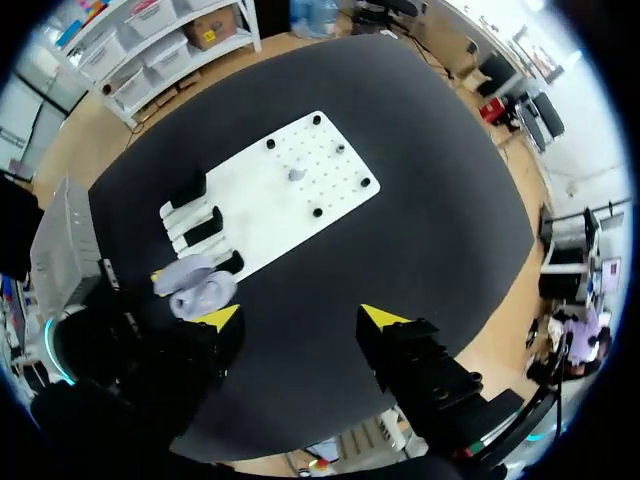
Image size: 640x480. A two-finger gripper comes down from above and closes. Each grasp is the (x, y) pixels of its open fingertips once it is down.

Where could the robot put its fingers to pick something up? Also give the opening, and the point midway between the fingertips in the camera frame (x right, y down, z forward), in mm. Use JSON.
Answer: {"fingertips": [[202, 216], [216, 243]], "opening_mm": 43, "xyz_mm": [-131, -5, 260]}

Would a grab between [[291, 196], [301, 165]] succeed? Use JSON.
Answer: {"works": true}

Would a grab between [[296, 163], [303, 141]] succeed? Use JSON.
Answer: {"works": false, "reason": "misses"}

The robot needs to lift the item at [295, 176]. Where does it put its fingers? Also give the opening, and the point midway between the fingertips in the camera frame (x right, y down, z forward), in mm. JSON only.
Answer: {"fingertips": [[275, 173], [319, 187]], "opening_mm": 61, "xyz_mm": [-14, -70, 273]}

